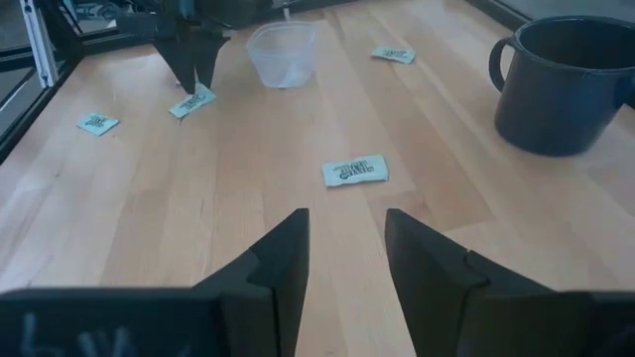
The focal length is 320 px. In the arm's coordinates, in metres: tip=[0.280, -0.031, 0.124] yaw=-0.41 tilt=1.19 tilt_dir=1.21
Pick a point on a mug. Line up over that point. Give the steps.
Mug: pixel (556, 109)
Where the gripper would land: below the image
Error right in the image ≈ 0.179 m
Error up in the image ≈ 0.166 m
Image right, in the arm's axes = (cos(yaw), sin(yaw)) = (cos(-0.41), sin(-0.41)) = (0.917, -0.399)
Image up, in the arm's axes = (-sin(yaw), cos(yaw)) = (0.399, 0.917)
Move = error right × image right + error up × image up = 0.179 × (0.917, -0.399) + 0.166 × (0.399, 0.917) = (0.230, 0.081) m
Goal = tip + move = (0.280, -0.031) + (0.230, 0.081) = (0.510, 0.050) m
Length of the move = √(0.230² + 0.081²) = 0.244 m
Lined up to begin with (within 0.02 m)? 0.244 ≥ 0.02, so no
